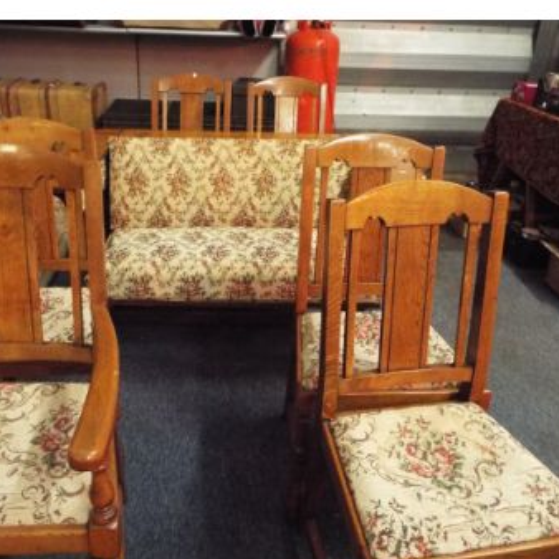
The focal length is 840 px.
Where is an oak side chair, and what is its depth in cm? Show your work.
Position in the image: (363, 177)
Edge pixels: (290, 508), (376, 134)
Size in the image = √((376 − 290)² + (508 − 134)²) = 384 px
Actual size ≈ 101.9 cm
Depth = focal length × actual size ÷ size in the image = 840 × 101.9 ÷ 384 = 222.9 cm
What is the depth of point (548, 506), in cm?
163.3
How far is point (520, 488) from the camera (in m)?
1.661
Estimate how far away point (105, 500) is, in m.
1.570
